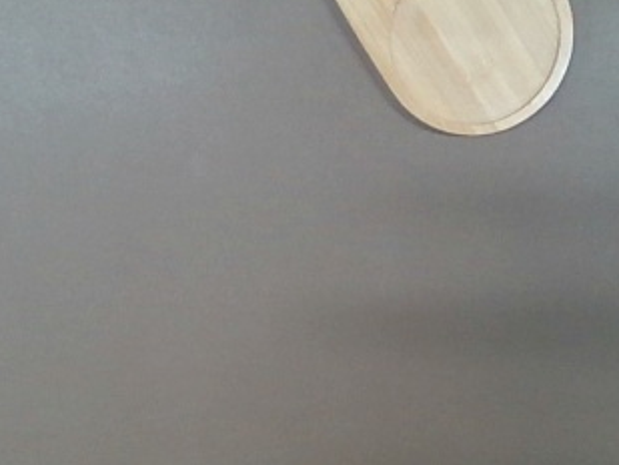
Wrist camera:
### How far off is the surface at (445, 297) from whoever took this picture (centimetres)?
59.2 cm

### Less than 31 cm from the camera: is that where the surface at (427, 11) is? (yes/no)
No

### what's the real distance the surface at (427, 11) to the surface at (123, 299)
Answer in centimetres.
30.7 cm

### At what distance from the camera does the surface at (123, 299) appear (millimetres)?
586 mm

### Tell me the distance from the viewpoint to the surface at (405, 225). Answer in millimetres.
583 mm

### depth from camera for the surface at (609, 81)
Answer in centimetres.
57.0 cm

